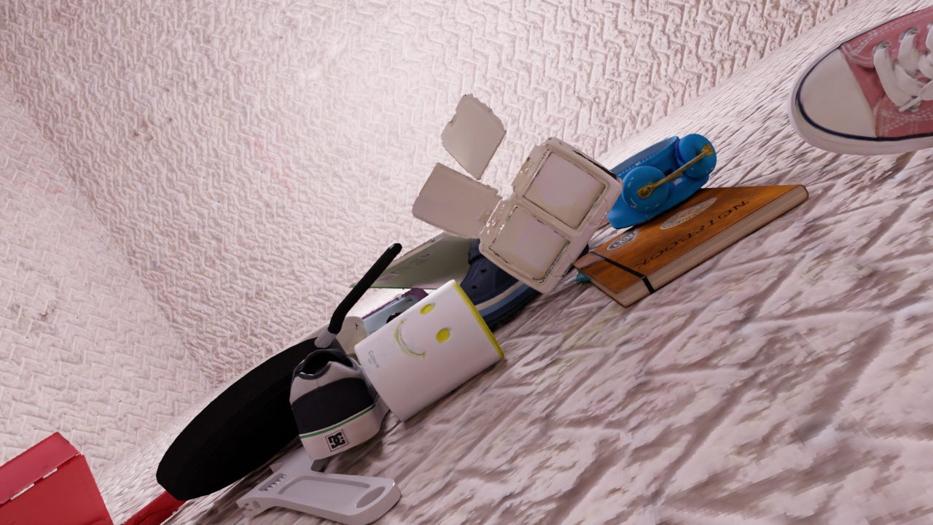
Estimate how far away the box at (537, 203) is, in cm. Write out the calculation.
Edge pixels: (441, 134), (599, 227)
True span across the line of sight ≈ 18.4 cm
Apparent span = √((599 − 441)² + (227 − 134)²) = 183 px
Focal length ≈ 670 px
Depth = focal length × true span ÷ apparent span = 670 × 18.4 ÷ 183 = 67.4 cm
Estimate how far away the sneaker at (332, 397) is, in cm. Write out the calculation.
Edge pixels: (306, 356), (355, 446)
True span across the line of sight ≈ 9.7 cm
Apparent span = √((355 − 306)² + (446 − 356)²) = 102 px
Depth = focal length × true span ÷ apparent span = 670 × 9.7 ÷ 102 = 63.7 cm
